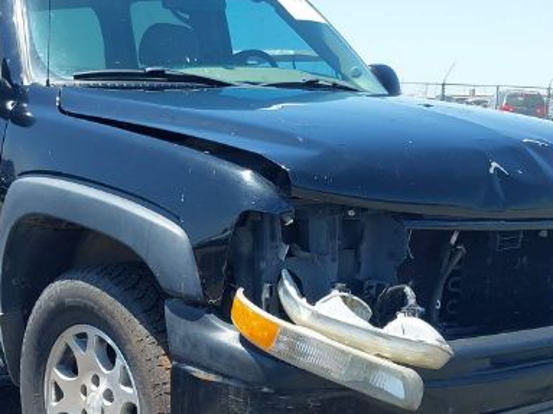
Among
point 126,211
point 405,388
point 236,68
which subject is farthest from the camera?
point 236,68

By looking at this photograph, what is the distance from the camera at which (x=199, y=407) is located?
2.57 metres

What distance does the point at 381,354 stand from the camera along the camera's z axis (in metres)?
2.35

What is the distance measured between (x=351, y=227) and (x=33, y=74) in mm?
1429

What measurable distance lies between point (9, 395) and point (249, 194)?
270cm

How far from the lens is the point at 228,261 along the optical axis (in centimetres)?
257

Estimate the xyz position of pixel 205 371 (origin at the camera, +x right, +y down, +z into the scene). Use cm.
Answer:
(-19, 45, 254)

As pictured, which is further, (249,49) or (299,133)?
(249,49)

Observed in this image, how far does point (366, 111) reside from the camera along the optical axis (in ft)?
10.6

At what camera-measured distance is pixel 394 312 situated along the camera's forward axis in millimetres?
2702

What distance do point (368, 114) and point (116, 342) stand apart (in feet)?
3.68

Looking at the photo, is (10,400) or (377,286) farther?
(10,400)

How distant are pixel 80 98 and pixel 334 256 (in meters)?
1.11

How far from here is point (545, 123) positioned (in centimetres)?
360

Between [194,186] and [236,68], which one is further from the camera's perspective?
[236,68]

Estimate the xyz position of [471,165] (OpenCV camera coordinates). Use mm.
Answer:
(565, -122, 2834)

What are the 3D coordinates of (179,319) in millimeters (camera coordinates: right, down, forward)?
(-269, 313, 2607)

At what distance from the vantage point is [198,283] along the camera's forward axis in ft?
8.44

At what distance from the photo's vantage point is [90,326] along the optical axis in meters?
2.99

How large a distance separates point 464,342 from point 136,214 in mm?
991

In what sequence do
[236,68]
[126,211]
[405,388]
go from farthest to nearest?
1. [236,68]
2. [126,211]
3. [405,388]

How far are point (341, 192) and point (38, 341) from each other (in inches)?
50.3

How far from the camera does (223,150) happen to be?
8.77 feet
